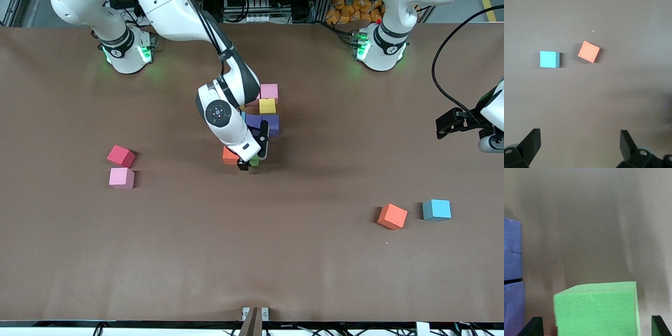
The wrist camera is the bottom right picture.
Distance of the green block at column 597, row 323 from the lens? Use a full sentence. From the viewpoint of this photo, the green block at column 597, row 323 is 12.9 centimetres away.
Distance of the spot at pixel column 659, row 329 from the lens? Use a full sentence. From the viewpoint of this photo, the spot at pixel column 659, row 329 is 11.9 centimetres away.
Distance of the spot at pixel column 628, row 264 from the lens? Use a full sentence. From the viewpoint of this photo, the spot at pixel column 628, row 264 is 18.5 centimetres away.
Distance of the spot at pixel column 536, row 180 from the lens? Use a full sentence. From the viewpoint of this photo, the spot at pixel column 536, row 180 is 21.5 centimetres away.
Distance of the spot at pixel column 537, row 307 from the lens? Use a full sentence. From the viewpoint of this photo, the spot at pixel column 537, row 307 is 20.4 centimetres away.
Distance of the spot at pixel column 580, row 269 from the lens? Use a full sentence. From the viewpoint of this photo, the spot at pixel column 580, row 269 is 19.6 centimetres away.
